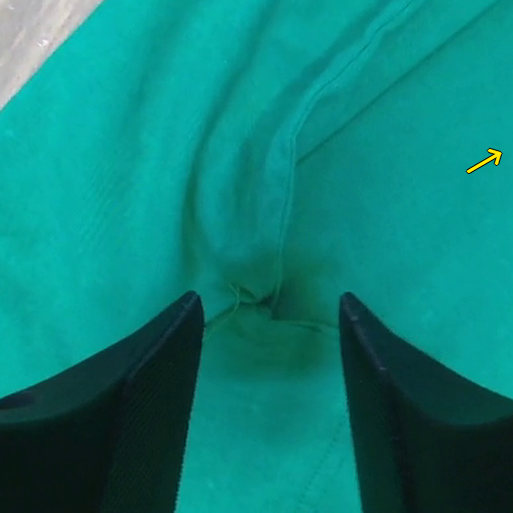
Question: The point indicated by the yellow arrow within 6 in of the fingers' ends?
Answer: yes

